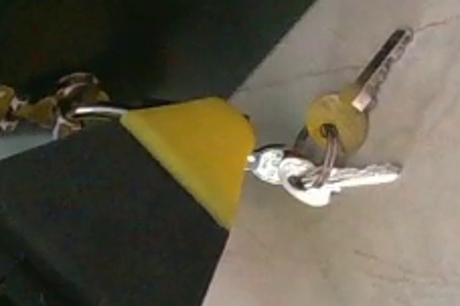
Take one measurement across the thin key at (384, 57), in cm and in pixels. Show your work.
Physical size: about 2.4 cm
Edge pixels: (354, 108), (403, 28)
Size in pixels = sqrt((403 - 354)^2 + (108 - 28)^2) = 94 px
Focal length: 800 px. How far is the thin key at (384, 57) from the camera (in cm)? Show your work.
Distance = focal length * physical size / size in pixels = 800 * 2.4 / 94 = 20.4 cm
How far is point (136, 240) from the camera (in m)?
0.170
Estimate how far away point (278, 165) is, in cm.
21.7
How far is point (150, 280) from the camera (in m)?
0.169
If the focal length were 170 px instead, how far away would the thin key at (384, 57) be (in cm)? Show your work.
Distance = focal length * physical size / size in pixels = 170 * 2.4 / 94 = 4.3 cm
